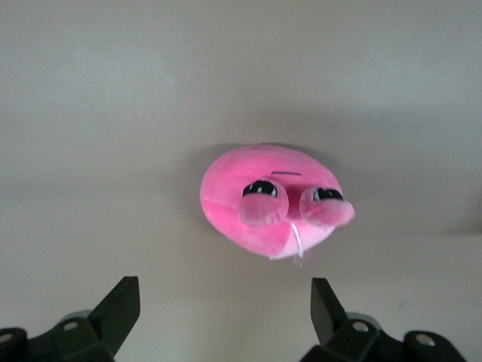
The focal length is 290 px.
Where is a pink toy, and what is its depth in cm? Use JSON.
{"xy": [269, 197], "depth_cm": 27.8}
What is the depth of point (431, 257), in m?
0.519
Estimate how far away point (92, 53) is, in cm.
39.2
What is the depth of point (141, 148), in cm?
43.2
